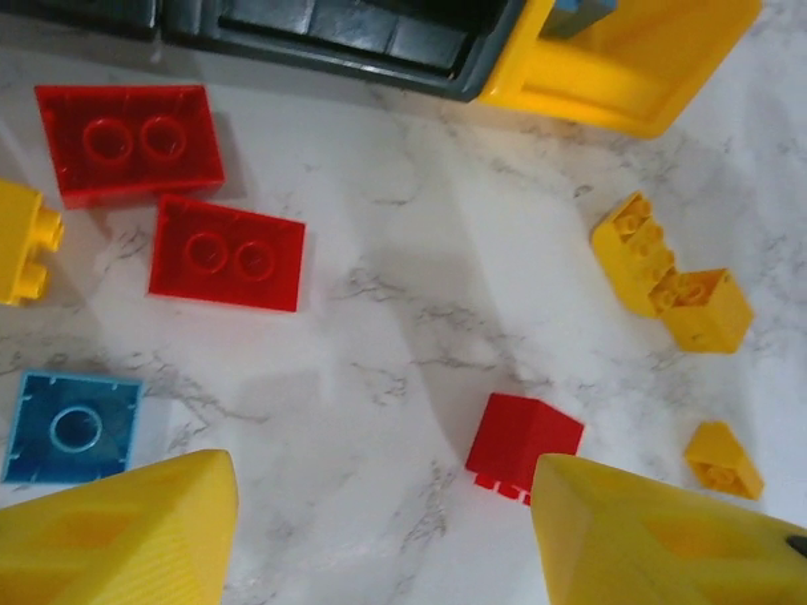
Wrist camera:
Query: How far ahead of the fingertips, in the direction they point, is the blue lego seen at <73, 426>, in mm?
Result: 46 mm
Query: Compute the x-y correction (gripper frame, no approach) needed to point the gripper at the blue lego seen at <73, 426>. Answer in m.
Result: left: 0.092 m and down: 0.030 m
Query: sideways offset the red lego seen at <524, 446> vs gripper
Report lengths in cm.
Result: right: 5.8 cm
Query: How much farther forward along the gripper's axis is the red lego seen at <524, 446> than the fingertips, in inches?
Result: 3.7 in
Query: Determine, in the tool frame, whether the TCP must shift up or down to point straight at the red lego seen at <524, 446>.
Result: down
